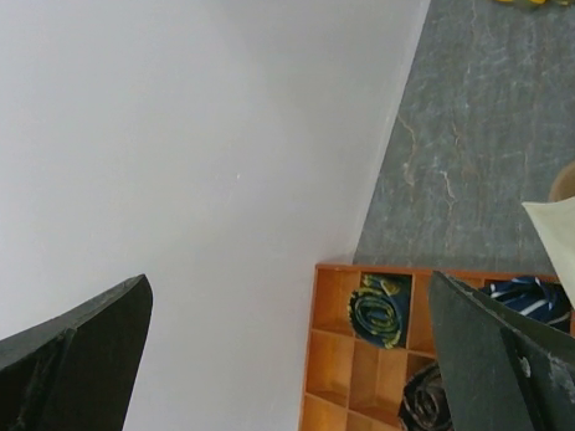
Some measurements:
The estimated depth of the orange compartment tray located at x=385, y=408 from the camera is 0.58 meters.
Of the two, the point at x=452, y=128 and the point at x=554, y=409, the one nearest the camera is the point at x=554, y=409.
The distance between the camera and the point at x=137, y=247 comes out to 0.54 meters.
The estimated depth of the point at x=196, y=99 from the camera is 0.53 meters.
